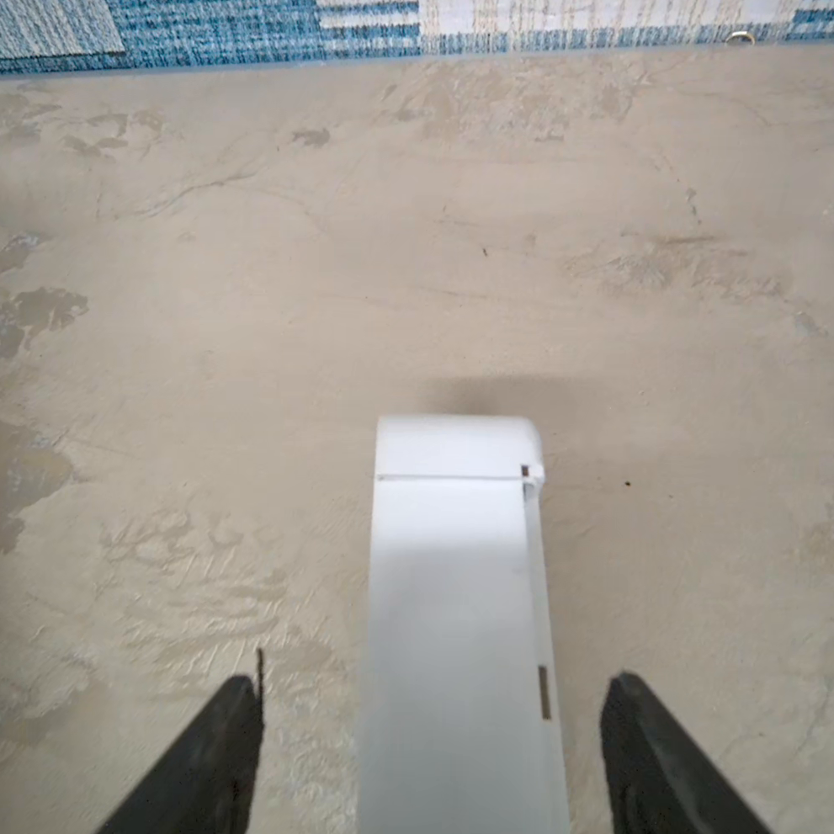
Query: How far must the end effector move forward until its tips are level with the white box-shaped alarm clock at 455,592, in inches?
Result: 1.5 inches
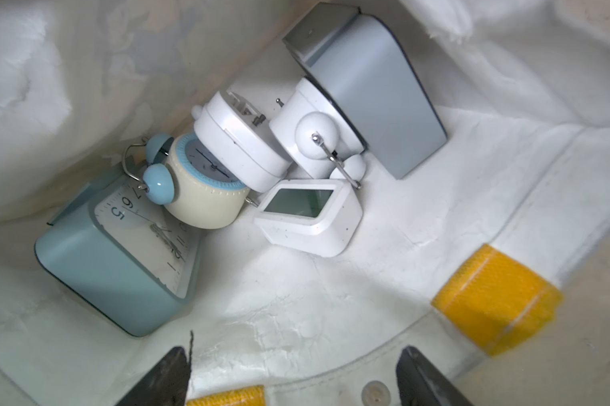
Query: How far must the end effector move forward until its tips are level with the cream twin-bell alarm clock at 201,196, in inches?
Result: 6.0 inches
